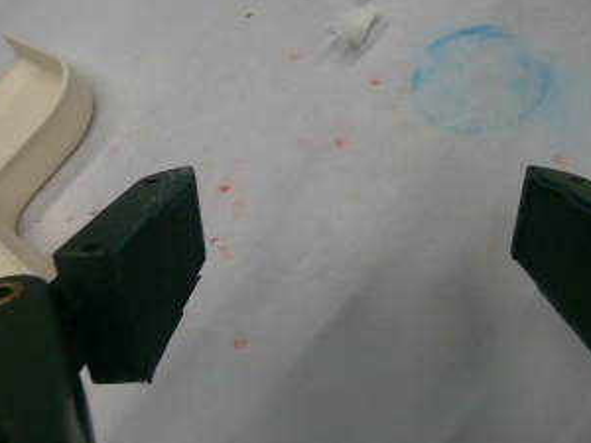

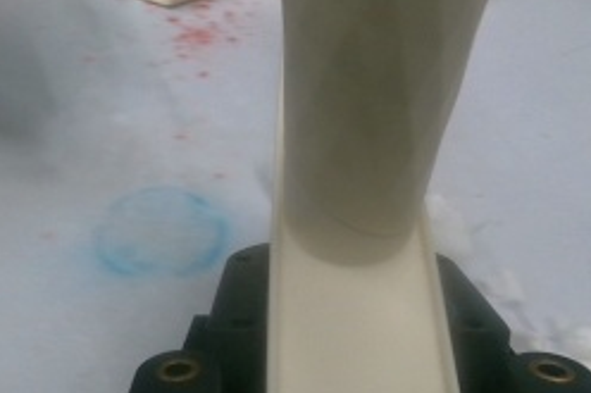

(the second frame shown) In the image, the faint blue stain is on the left.
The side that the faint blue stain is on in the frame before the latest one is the right.
